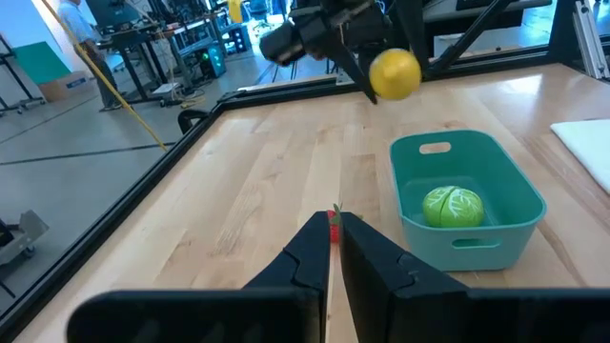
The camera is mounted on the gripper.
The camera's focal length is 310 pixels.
closer to camera: pixel <377, 242> or pixel <71, 235>?

Pixel <377, 242>.

Does pixel <531, 58> lie farther from the camera than pixel <7, 169>? Write 1 for yes and 0 for no.

0

Which sits further from the lens, pixel <28, 206> or pixel <315, 165>?

Pixel <28, 206>.

If you measured straight from pixel <7, 169> to pixel <531, 58> with a ruler, what would you get?

~13.7 ft.

Please give distance of pixel <71, 235> from pixel <28, 206>.

~2.6 ft.

How far would I have to move to get from pixel <32, 27> to pixel <377, 242> in a straight line?

~21.8 ft.

Please tell me the depth of pixel <32, 27> as seen from the camera.

~15.4 ft.

